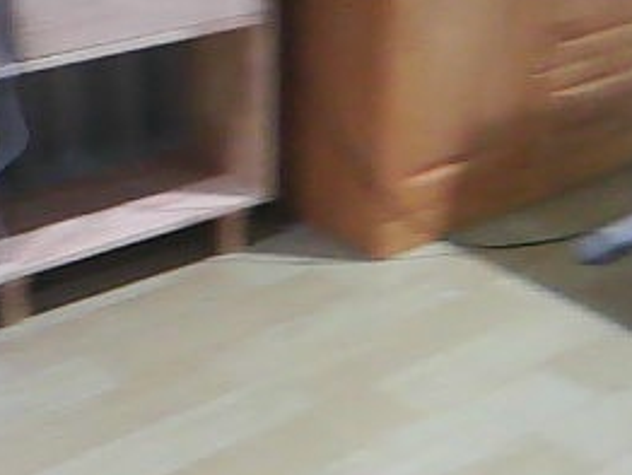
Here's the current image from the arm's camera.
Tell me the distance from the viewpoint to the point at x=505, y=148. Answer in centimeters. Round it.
around 216 centimeters

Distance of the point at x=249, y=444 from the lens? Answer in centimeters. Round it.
around 158 centimeters

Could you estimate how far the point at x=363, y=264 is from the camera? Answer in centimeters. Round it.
around 208 centimeters

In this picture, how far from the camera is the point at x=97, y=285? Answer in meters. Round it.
around 2.00 meters

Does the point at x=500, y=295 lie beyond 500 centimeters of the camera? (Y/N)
N

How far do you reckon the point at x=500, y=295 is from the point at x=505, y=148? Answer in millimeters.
around 319 millimeters

